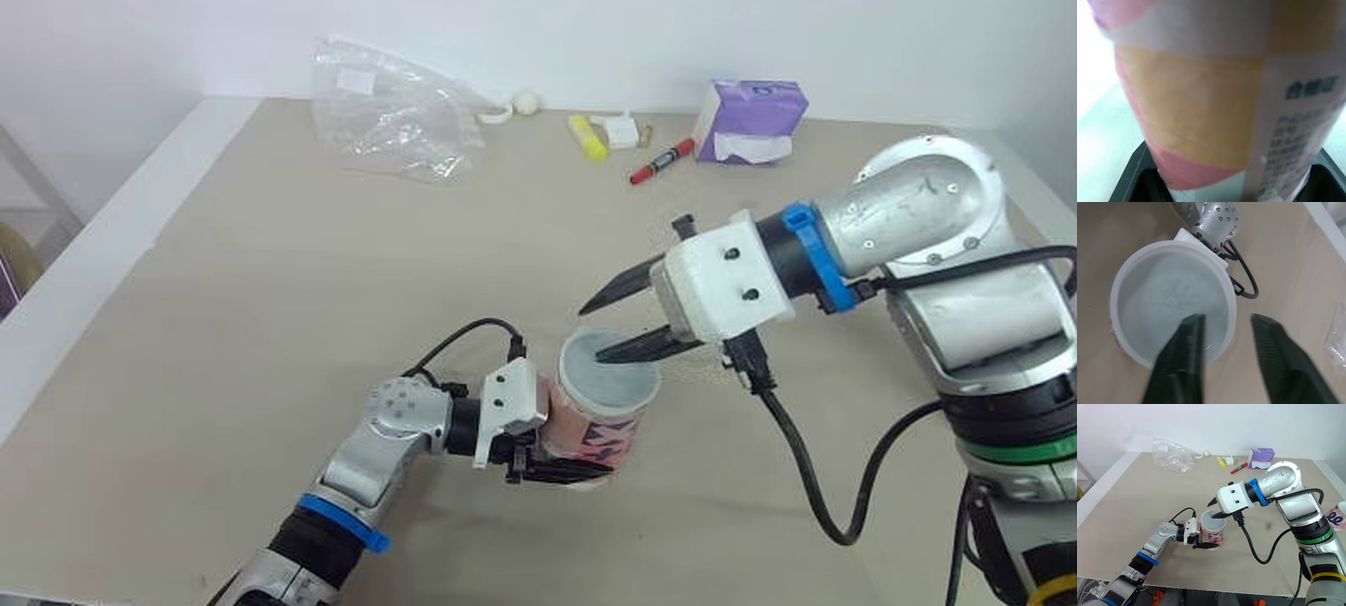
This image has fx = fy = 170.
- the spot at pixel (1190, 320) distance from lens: 7.9 cm.
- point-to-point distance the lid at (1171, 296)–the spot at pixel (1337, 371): 49.1 cm.
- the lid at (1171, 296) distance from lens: 10.4 cm.
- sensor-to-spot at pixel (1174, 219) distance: 25.2 cm.
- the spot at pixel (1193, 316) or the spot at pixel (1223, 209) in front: The spot at pixel (1193, 316).
